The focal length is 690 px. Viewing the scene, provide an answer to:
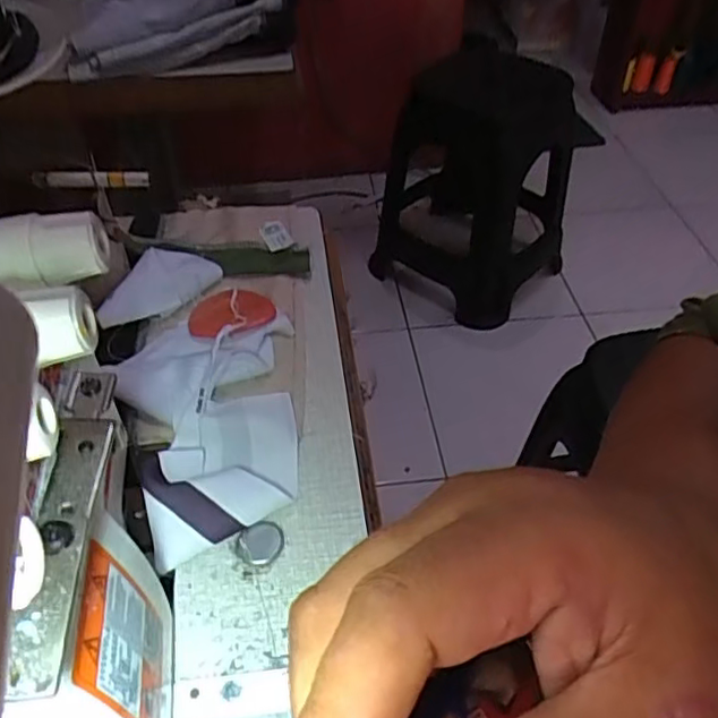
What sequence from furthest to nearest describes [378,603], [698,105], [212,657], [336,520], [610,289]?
[698,105] > [610,289] > [336,520] > [212,657] > [378,603]

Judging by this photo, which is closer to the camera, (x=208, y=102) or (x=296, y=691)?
(x=296, y=691)

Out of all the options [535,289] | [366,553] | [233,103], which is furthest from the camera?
[535,289]

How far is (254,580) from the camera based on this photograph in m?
0.311

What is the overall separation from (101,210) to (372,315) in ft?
3.906

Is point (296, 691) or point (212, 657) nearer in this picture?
point (296, 691)

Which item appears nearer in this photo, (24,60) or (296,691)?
(296,691)

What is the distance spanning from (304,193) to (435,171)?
40.5 centimetres

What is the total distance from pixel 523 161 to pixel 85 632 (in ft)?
4.518

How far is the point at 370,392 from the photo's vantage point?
1423mm

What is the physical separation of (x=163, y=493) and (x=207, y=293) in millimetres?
160

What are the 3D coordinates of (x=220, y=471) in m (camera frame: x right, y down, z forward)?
(-0.069, 0.056, 0.344)

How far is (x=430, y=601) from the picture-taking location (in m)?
0.134

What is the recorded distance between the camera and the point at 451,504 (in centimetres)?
16.6

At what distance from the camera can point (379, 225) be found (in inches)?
69.87

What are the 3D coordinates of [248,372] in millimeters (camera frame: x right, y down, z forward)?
(-62, 7, 390)

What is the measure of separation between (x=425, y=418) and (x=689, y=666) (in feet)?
4.132

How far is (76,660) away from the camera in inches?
7.42

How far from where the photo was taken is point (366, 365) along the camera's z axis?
4.813 feet

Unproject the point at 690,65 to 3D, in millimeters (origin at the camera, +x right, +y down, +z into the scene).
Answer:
(1104, -979, 2298)

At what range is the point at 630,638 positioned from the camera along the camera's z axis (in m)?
0.148

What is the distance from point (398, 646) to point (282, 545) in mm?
200

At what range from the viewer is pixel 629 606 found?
0.149 metres
